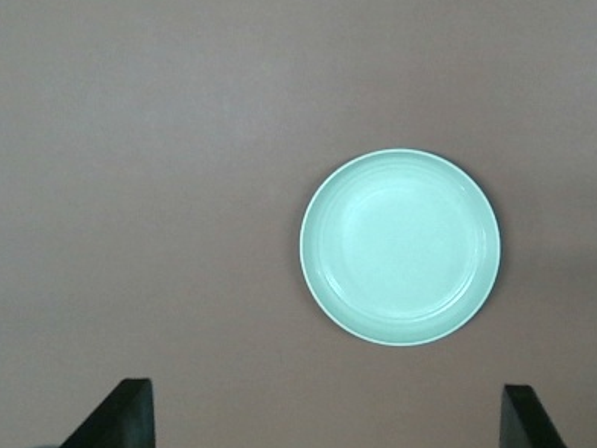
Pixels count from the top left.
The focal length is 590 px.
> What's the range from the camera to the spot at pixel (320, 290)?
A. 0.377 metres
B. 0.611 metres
B. 0.611 metres
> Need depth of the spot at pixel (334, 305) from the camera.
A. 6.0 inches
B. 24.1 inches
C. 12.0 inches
B. 24.1 inches
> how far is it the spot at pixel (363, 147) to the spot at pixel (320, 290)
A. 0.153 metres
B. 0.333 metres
A. 0.153 metres
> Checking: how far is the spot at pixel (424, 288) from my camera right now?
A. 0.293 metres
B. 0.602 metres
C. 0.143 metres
B. 0.602 metres
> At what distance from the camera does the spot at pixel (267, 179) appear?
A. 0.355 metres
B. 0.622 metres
B. 0.622 metres
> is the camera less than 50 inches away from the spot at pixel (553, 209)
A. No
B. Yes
B. Yes
